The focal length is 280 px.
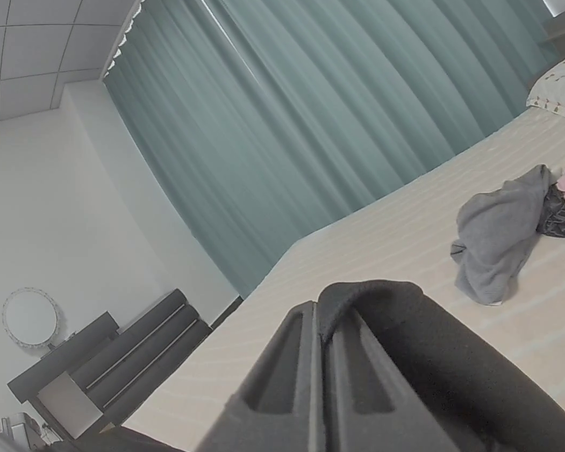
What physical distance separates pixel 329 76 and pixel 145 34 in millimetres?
1850

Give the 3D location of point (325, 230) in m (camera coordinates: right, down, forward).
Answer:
(0.245, 0.028, 1.599)

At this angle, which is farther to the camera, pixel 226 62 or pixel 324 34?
pixel 226 62

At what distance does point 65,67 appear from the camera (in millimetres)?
2087

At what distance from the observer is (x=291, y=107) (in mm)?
1719

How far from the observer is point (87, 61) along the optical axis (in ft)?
7.27

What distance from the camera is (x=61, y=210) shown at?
2.33 metres

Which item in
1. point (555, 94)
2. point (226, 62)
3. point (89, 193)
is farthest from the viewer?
point (89, 193)

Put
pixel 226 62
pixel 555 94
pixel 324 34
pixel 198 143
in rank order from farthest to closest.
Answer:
1. pixel 198 143
2. pixel 226 62
3. pixel 324 34
4. pixel 555 94

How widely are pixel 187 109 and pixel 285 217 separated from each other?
122.5 centimetres

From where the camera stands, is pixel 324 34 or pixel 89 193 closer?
pixel 324 34

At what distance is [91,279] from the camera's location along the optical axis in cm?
235.8

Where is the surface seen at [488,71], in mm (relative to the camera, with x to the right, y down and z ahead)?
(1092, -769, 1071)

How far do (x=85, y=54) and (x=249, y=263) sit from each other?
261.0 cm

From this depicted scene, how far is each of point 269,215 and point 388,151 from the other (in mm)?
1084

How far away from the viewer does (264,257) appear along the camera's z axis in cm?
252.5

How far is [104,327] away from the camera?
203.0 centimetres

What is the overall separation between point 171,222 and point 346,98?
2.08m

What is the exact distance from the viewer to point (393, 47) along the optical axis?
4.084 feet

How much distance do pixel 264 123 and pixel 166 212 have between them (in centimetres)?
148.2

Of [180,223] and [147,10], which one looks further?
[180,223]

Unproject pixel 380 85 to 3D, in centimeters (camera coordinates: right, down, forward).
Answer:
(55.7, -79.1, 138.7)

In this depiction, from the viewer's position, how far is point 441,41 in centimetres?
111.0
